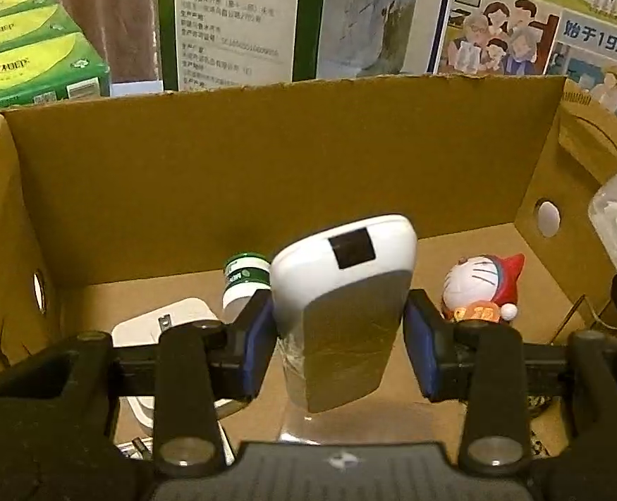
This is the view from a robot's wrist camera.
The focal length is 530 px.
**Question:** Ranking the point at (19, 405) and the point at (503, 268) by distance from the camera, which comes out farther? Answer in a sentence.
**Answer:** Measured from the camera, the farther of the point at (19, 405) and the point at (503, 268) is the point at (503, 268).

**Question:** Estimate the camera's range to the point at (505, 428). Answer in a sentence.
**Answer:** Relative to the camera, the point at (505, 428) sits at a depth of 6.8 centimeters.

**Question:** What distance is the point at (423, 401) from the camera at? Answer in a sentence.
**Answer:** The point at (423, 401) sits 27.5 centimeters from the camera.

